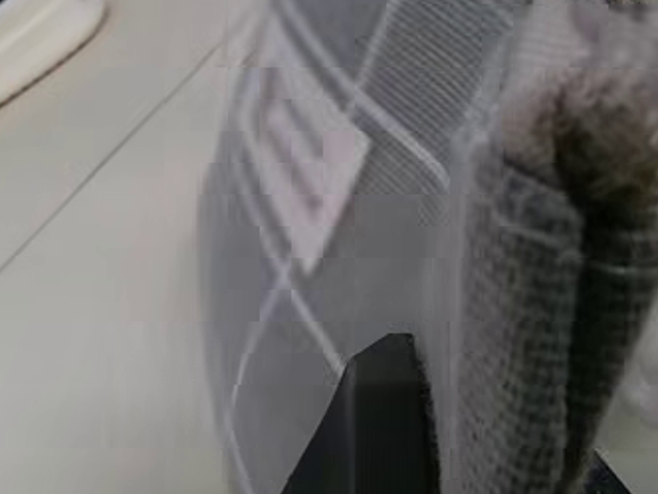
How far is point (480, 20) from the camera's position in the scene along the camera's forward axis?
0.308 ft

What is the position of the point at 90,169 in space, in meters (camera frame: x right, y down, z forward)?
(-0.093, -0.030, 0.312)

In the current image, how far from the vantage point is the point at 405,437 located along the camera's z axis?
0.067 meters

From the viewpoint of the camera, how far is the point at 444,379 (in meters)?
0.066

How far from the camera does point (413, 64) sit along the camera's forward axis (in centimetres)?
10.9

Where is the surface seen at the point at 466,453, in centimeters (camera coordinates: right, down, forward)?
(1.1, 1.6, 5.9)

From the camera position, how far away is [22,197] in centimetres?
31.9

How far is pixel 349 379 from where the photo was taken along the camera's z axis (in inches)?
2.95

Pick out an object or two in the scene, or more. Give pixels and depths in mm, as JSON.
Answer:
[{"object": "small label", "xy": [298, 141], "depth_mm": 142}]

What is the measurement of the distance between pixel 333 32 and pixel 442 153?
41mm

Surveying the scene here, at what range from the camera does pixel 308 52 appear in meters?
0.142

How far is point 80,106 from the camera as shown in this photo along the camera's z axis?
0.364m

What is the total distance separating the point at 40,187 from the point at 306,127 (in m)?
0.211
